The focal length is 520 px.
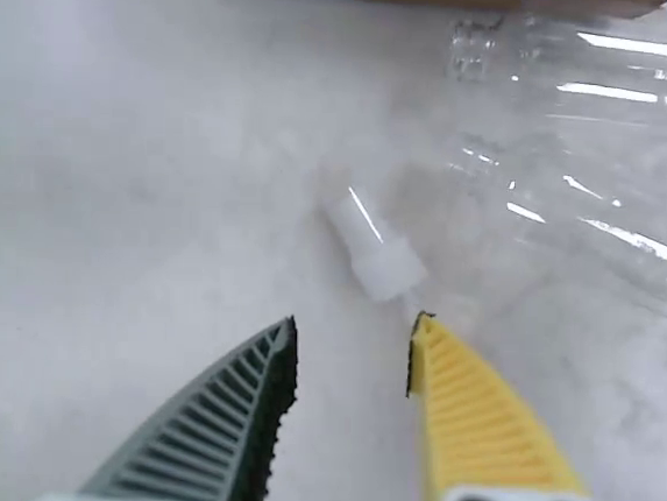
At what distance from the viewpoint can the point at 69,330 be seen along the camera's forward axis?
0.191 metres

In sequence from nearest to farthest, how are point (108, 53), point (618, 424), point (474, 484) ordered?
point (474, 484), point (108, 53), point (618, 424)

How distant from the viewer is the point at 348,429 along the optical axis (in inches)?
8.02

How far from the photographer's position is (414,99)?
0.200 meters

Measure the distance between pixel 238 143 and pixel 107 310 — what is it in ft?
0.253

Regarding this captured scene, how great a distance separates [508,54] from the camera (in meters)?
0.202

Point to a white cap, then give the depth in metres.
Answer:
(375,255), 0.201 metres

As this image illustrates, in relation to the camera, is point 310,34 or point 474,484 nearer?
point 474,484

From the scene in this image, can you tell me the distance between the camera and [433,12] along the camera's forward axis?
7.74 inches

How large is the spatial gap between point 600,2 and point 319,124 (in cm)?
10.3

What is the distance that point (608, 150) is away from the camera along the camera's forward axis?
21.2cm

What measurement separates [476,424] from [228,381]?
49 millimetres

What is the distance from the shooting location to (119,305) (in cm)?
19.3

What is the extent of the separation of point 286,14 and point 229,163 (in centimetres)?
5.8

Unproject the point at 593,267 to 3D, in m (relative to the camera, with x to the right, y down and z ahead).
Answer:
(0.106, 0.007, 0.215)

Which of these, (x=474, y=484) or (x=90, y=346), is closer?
(x=474, y=484)

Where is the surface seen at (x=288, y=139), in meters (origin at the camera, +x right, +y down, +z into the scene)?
(-0.017, -0.041, 0.196)

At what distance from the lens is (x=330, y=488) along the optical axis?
0.670ft
